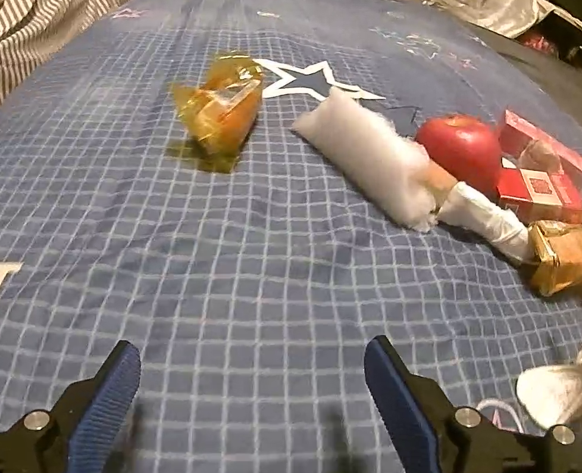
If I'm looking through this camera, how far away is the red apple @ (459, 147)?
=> 25.2cm
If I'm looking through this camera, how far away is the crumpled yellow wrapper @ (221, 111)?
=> 23.8cm
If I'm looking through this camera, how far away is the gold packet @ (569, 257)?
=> 20.6cm
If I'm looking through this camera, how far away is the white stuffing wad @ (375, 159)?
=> 23.5cm
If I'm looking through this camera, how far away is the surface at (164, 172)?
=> 23.6cm
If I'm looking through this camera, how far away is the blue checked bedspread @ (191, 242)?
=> 19.9cm
